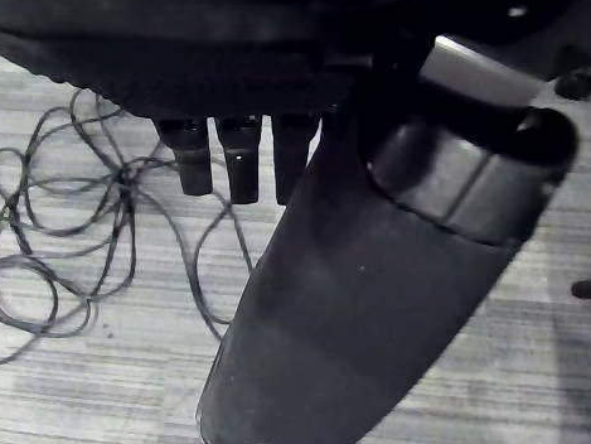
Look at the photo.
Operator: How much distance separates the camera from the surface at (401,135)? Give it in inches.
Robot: approximately 2.6 inches
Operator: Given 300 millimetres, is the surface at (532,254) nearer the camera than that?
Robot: no
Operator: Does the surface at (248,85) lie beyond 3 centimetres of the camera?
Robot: yes
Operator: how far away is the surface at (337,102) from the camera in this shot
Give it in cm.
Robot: approximately 7.0 centimetres
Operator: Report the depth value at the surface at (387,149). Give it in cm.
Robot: approximately 7.2 centimetres
